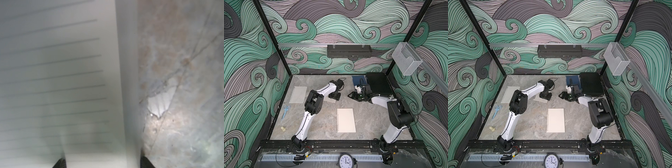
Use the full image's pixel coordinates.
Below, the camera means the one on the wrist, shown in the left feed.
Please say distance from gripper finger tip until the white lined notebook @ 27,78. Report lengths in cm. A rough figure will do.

8 centimetres

